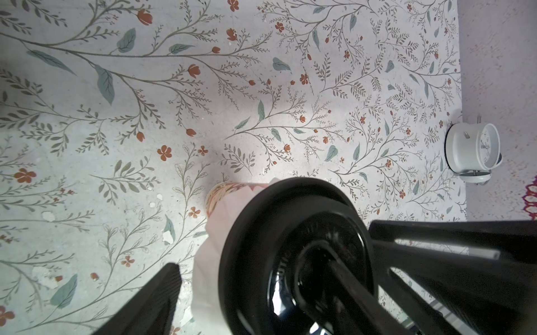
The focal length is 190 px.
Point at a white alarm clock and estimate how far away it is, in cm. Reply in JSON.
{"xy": [473, 151], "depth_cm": 38.2}
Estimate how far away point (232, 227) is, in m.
0.088
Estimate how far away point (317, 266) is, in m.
0.084
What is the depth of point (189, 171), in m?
0.229
